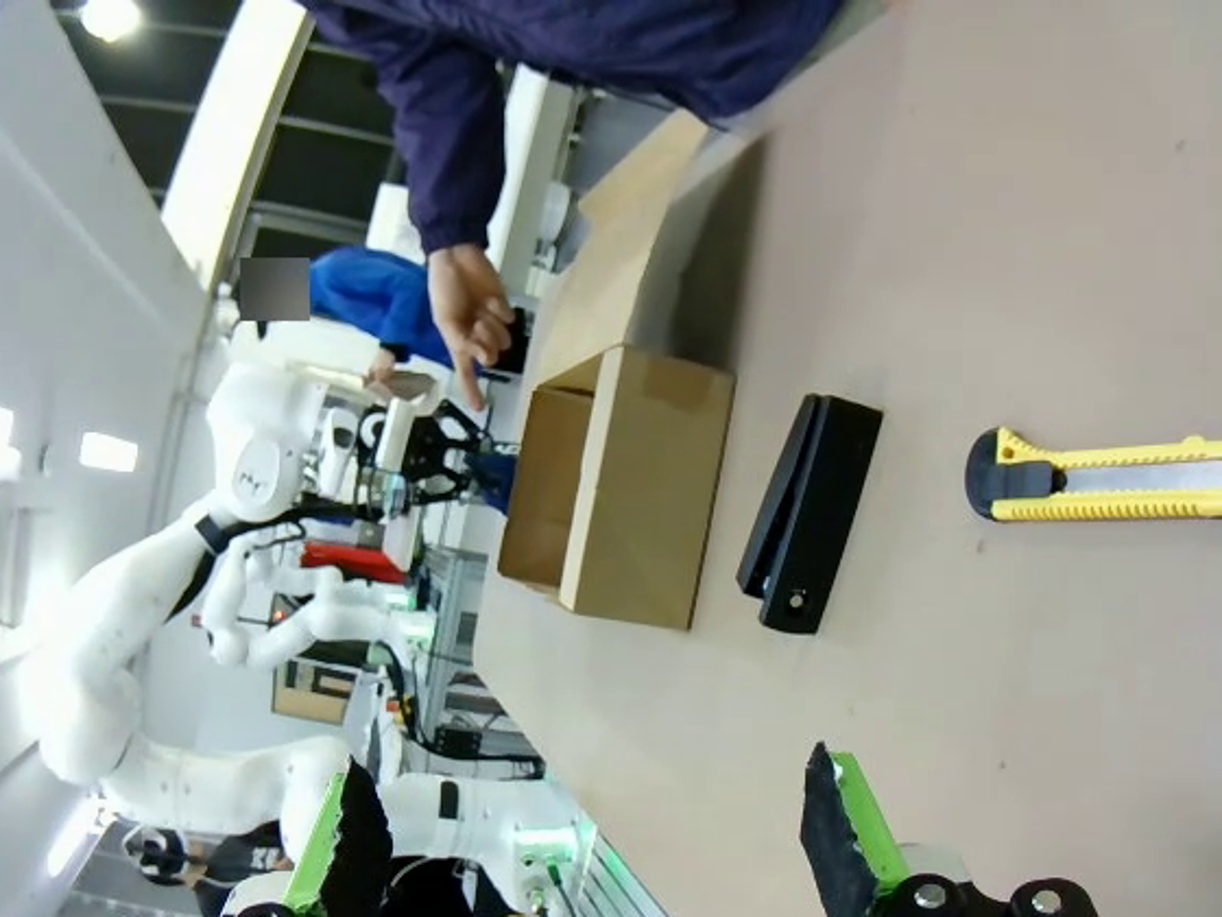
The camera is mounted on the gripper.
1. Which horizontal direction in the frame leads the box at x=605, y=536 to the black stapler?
right
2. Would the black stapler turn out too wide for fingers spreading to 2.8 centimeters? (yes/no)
yes
